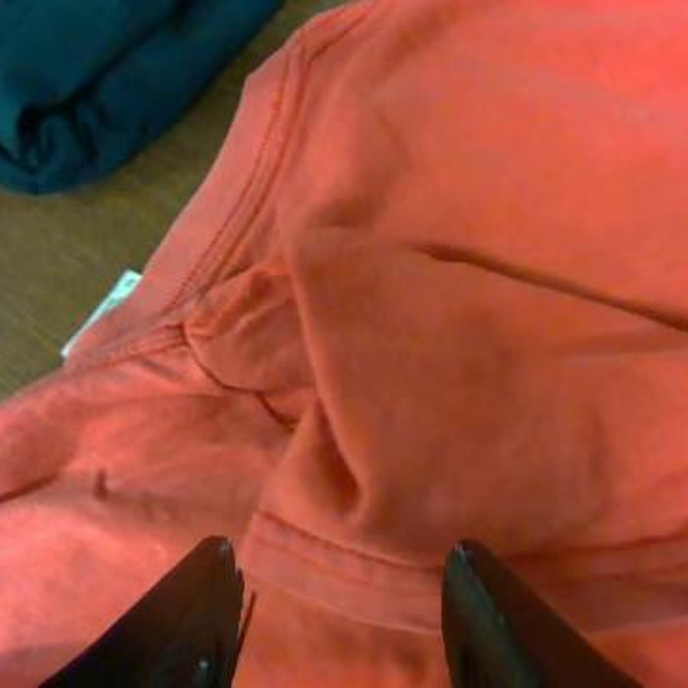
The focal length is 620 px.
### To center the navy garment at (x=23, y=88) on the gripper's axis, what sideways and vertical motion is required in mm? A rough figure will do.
left 95 mm, up 64 mm

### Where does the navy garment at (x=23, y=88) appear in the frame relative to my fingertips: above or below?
above

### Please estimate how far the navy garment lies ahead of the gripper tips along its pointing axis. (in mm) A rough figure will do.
roughly 127 mm

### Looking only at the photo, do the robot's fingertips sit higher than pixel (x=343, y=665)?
yes

